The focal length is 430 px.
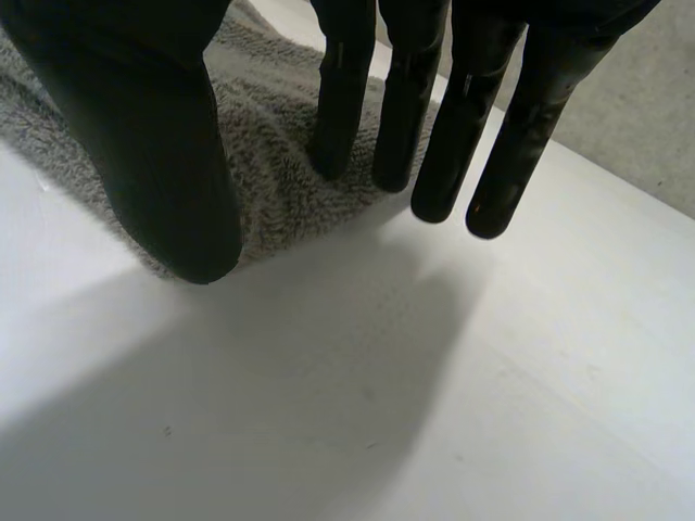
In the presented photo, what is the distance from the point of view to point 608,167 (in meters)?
0.582

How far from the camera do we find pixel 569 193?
0.474 meters

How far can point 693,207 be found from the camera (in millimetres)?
551

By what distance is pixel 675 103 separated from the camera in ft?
1.722

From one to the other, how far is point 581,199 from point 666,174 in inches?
7.15

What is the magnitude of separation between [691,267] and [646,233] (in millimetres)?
53

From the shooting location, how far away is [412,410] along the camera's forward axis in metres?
0.239

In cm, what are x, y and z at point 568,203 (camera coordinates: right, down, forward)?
(24.0, -5.7, 45.5)

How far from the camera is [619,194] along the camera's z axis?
52.3 cm

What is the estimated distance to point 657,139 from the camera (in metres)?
0.546

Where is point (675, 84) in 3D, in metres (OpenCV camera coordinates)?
(0.407, -0.212, 0.519)

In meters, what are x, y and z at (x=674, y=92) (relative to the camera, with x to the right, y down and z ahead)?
(0.408, -0.202, 0.522)

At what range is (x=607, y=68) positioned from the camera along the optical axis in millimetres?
547

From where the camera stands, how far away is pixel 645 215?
508 millimetres

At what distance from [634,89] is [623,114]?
0.031 m
